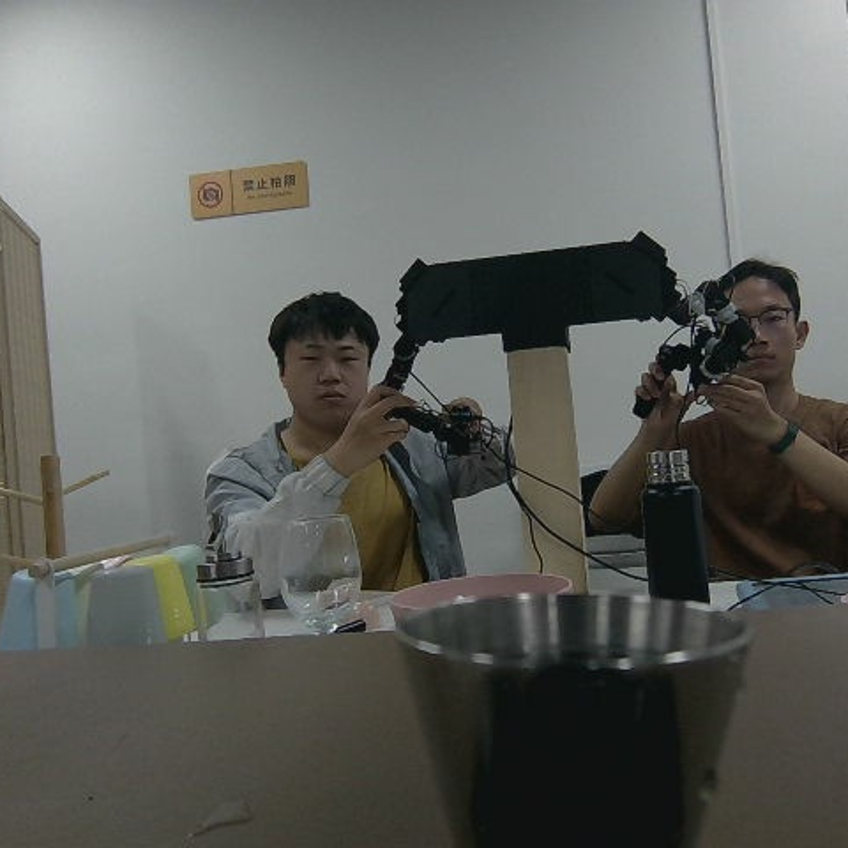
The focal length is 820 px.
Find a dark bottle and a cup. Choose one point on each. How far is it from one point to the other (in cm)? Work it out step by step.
Dark bottle: at (672, 520), depth ≈ 95.2 cm
Cup: at (318, 564), depth ≈ 75.8 cm
Offset in the image plane ≈ 36.9 cm
Depth offset = 95.2 − 75.8 = 19.4 cm
Distance = √(offset in the image plane² + depth offset²) = √(36.9² + 19.4²) = 41.7 cm
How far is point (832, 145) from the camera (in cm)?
247.7
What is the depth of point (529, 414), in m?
1.27
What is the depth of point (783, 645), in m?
0.54
